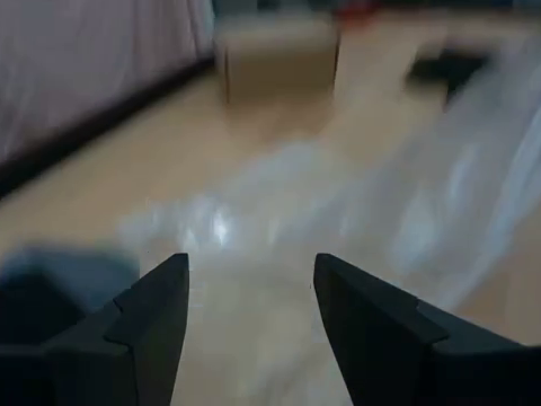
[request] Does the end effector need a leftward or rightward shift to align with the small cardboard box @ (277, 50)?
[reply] Right.
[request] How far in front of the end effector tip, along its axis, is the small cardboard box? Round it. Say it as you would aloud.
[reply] Ten inches.
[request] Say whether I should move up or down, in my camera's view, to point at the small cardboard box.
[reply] Up.
